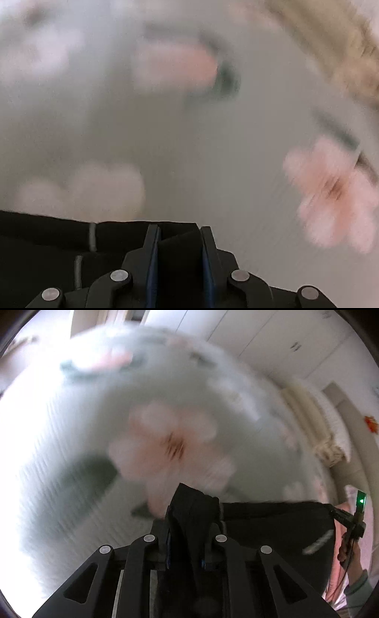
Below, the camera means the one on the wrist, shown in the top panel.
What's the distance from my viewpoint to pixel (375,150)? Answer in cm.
41.9 cm
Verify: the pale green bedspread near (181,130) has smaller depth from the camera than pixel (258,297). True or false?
false
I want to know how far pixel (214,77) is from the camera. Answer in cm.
42.1 cm
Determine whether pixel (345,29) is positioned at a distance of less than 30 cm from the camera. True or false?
false
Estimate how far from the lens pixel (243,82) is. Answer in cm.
42.8 cm
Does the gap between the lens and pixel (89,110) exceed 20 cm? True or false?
true
